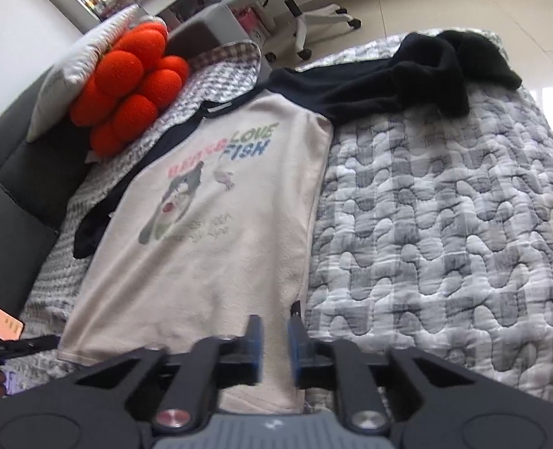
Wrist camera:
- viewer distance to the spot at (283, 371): 21.0 centimetres.
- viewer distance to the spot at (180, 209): 41.0 centimetres.
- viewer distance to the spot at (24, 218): 79.4 centimetres.
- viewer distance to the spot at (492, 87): 26.4 centimetres.
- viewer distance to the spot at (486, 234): 19.1 centimetres.
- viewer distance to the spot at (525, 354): 13.8 centimetres.
